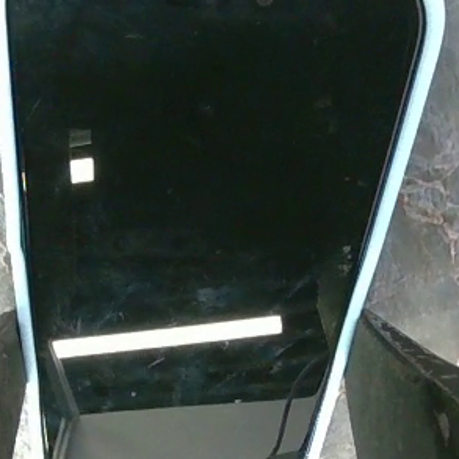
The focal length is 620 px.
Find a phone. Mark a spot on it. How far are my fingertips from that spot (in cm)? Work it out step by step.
Where the fingertips would meet: pixel (187, 326), depth ≈ 14.9 cm
Phone: pixel (209, 154), depth ≈ 12.0 cm
Ahead = object depth − fingertip depth = 12.0 − 14.9 = -2.9 cm
Right of the fingertips ≈ 0.5 cm
Down from the fingertips ≈ -3.7 cm
Straight-line distance = √(ahead² + right² + down²) = √((-2.9)² + 0.5² + (-3.7)²) = 4.7 cm
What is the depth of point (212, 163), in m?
0.121
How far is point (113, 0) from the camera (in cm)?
10.4
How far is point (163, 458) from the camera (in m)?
0.167
